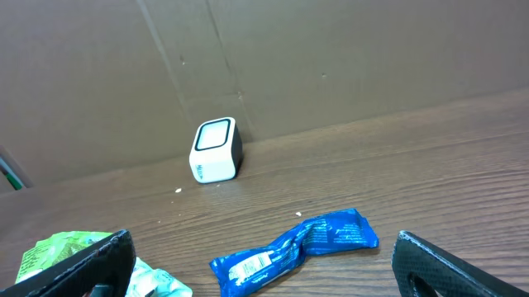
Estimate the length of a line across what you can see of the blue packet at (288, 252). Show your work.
Physical size ≈ 17.9 cm
Edge pixels: (218, 279), (367, 223)
Size in pixels = √((367 − 218)² + (279 − 223)²) = 159 px
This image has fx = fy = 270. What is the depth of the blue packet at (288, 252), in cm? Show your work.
Depth = focal length × physical size / size in pixels = 270 × 17.9 / 159 = 30.4 cm
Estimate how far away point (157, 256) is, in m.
0.39
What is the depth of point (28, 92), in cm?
70.3
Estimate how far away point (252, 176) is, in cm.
51.9
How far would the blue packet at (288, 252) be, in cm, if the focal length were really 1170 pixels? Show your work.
Depth = focal length × physical size / size in pixels = 1170 × 17.9 / 159 = 131.7 cm
